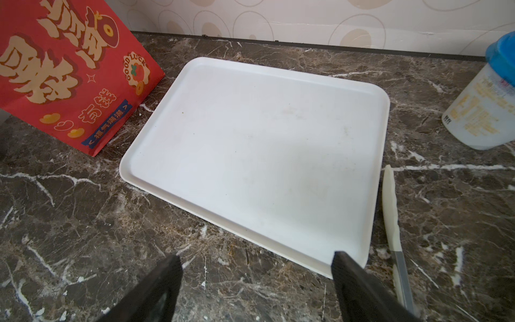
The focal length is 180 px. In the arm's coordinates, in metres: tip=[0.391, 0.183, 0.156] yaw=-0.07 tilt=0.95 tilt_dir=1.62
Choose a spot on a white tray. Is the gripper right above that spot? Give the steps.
White tray: pixel (258, 144)
Spot straight below the gripper: (276, 259)
Error right in the image ≈ -0.018 m
Error up in the image ≈ 0.151 m
Image right, in the arm's axes = (cos(yaw), sin(yaw)) = (cos(-0.07), sin(-0.07)) = (0.998, -0.070)
Image up, in the arm's axes = (-sin(yaw), cos(yaw)) = (0.070, 0.998)
Move = error right × image right + error up × image up = -0.018 × (0.998, -0.070) + 0.151 × (0.070, 0.998) = (-0.007, 0.152) m
Goal = tip + move = (0.391, 0.183) + (-0.007, 0.152) = (0.384, 0.335) m
Distance to move = √((-0.007)² + 0.152²) = 0.152 m
Lined up (within 0.02 m)? 0.152 ≥ 0.02, so no
